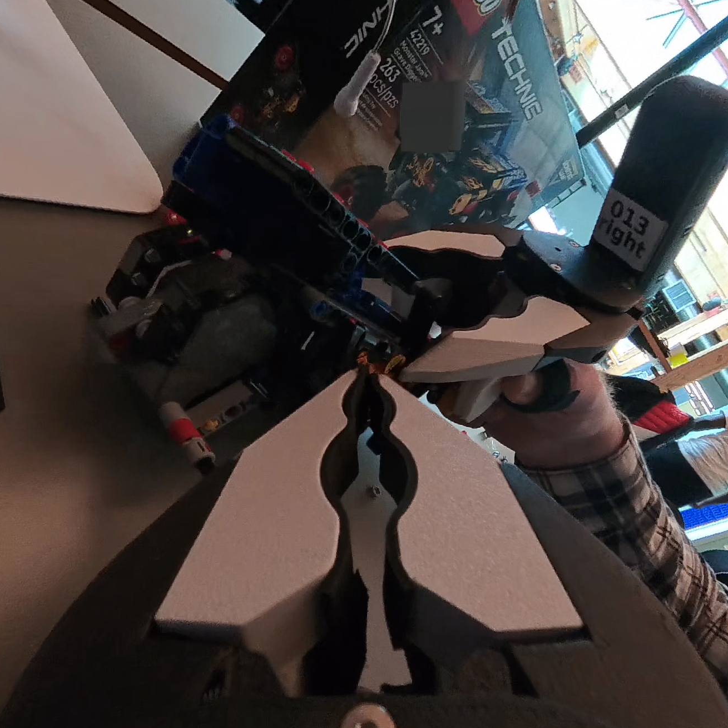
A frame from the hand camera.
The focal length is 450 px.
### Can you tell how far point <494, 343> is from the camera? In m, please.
~0.183 m

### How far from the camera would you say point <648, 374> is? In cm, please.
~367.5 cm

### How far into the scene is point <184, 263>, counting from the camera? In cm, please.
~13.6 cm

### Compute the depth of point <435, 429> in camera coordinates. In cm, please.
~10.3 cm

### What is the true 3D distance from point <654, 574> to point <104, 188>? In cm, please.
~41.2 cm

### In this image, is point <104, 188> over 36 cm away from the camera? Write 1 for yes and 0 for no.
0

